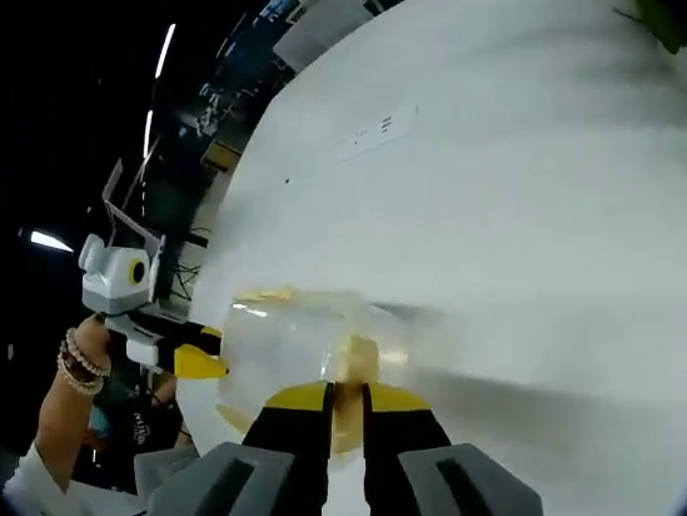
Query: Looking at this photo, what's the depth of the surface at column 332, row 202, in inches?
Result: I'd say 12.4 in.
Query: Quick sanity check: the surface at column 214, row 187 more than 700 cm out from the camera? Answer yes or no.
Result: No
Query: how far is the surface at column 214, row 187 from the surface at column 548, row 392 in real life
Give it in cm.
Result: roughly 541.3 cm
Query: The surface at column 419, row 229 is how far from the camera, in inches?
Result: Its depth is about 8.2 in.
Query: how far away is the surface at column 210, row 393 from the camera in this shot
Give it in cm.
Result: The depth is 41.3 cm.
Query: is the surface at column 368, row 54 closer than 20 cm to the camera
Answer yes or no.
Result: No
